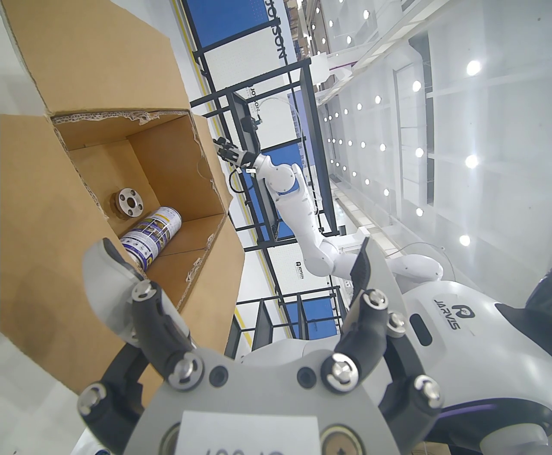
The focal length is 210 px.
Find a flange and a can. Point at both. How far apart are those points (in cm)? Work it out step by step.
Flange: pixel (128, 201), depth ≈ 38.2 cm
Can: pixel (151, 235), depth ≈ 36.5 cm
Gap across the image ≈ 8.4 cm
Depth gap = 38.2 − 36.5 = 1.7 cm
Total distance = √(gap across the image² + depth gap²) = √(8.4² + 1.7²) = 8.6 cm
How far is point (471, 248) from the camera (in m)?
3.815
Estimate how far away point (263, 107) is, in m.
2.791
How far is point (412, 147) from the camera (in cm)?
433.0
